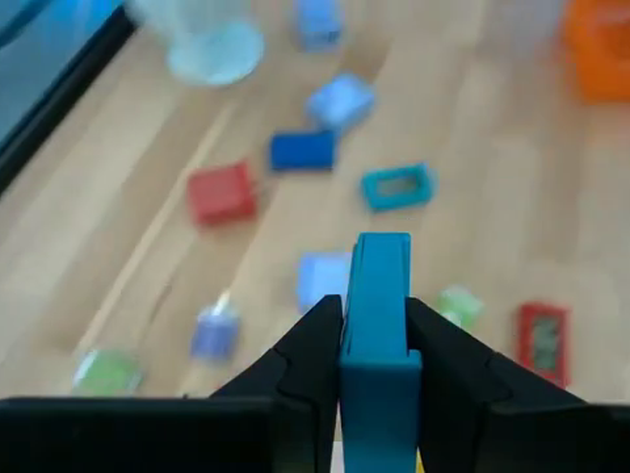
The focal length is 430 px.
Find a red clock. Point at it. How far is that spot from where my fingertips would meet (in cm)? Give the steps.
Where the fingertips would meet: pixel (367, 315), depth ≈ 11.0 cm
Red clock: pixel (544, 334), depth ≈ 34.4 cm
Forward = object depth - fingertip depth = 34.4 - 11.0 = 23.4 cm
Right of the fingertips ≈ 16.5 cm
Down from the fingertips ≈ 5.7 cm
Straight-line distance = √(forward² + right² + down²) = √(23.4² + 16.5² + 5.7²) = 29.2 cm
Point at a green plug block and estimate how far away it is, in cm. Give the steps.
Position in the image: (460, 306)
Edge pixels: (441, 294), (476, 316)
Apparent span = √((476 - 441)² + (316 - 294)²) = 41 px
Real span ≈ 3.2 cm
Distance = focal length · real span / apparent span = 430 · 3.2 / 41 = 33.6 cm
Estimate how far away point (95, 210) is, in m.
0.393
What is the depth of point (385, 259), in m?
0.111
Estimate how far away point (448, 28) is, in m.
0.514
